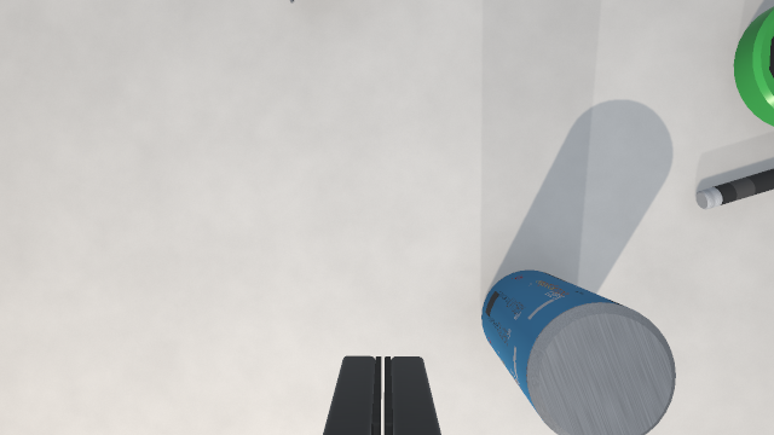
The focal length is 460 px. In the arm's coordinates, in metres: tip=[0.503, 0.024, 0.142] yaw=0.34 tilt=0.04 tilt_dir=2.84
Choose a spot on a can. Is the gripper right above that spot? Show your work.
Can: pixel (579, 355)
Going straight down, the gripper lands at: (392, 278)
Offset right in the picture ≈ 0.084 m
Offset up in the picture ≈ -0.015 m
Picture right, in the arm's axes = (cos(yaw), sin(yaw)) = (cos(0.34), sin(0.34)) = (0.943, 0.333)
Picture up, in the arm's axes = (-sin(yaw), cos(yaw)) = (-0.333, 0.943)
Move = offset right × picture right + offset up × picture up = 0.084 × (0.943, 0.333) + (-0.015) × (-0.333, 0.943) = (0.084, 0.014) m
Goal = tip + move = (0.503, 0.024) + (0.084, 0.014) = (0.587, 0.038) m
Length of the move = √(0.084² + 0.014²) = 0.085 m
Lined up (within 0.02 m)? 0.085 ≥ 0.02, so no
